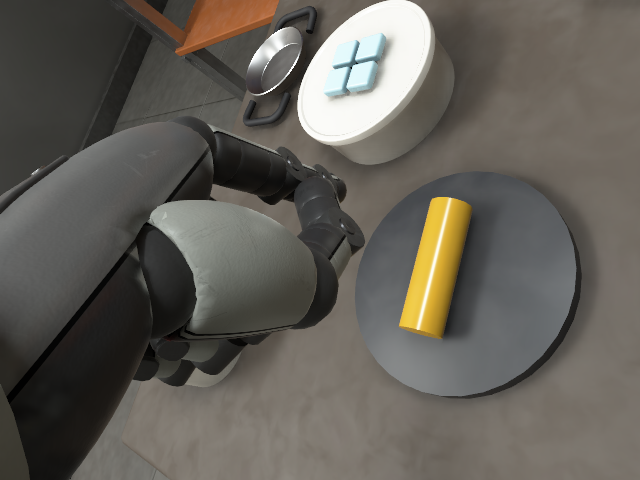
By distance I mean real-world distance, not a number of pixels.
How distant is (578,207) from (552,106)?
9.3 centimetres

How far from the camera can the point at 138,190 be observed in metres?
0.08

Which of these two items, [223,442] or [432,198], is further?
[223,442]

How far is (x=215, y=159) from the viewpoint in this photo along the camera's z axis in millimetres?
121

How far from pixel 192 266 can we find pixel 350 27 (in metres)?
0.48

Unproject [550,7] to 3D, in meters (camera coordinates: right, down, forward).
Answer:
(0.201, -0.202, 0.427)

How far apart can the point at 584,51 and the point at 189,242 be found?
419 millimetres

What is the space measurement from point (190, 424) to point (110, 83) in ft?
9.79

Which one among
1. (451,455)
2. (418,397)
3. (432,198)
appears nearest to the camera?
(451,455)

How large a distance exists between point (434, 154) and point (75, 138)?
301.1 centimetres

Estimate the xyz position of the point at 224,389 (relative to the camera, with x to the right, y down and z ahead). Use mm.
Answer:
(-101, 158, 518)

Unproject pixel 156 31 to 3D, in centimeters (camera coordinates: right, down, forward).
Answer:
(-59.2, -75.5, 177.7)

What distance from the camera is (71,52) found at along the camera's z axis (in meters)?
2.91

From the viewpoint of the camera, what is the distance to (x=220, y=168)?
0.12 m

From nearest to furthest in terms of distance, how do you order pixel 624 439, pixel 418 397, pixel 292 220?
pixel 624 439
pixel 418 397
pixel 292 220

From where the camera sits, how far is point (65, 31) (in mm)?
2881

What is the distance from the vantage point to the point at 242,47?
7.681ft

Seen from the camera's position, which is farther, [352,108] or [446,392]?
[352,108]

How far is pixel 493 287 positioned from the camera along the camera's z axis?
0.35 meters

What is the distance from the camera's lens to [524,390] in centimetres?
33.1

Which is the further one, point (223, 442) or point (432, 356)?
point (223, 442)

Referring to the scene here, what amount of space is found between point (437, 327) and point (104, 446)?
194.6 cm

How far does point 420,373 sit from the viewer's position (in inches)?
14.39
